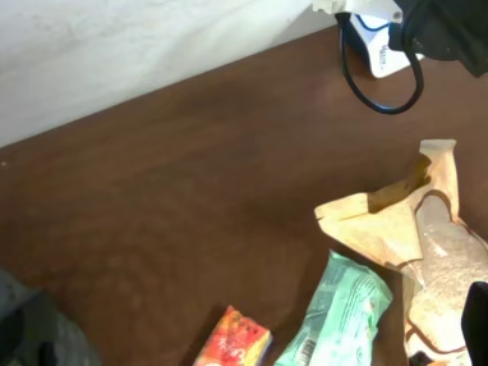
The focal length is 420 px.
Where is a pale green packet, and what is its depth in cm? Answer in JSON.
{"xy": [325, 361], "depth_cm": 35.3}
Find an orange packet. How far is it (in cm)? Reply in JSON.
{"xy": [228, 361], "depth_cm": 37.3}
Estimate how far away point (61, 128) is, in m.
0.661
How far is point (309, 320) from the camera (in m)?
0.381
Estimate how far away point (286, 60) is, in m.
0.634
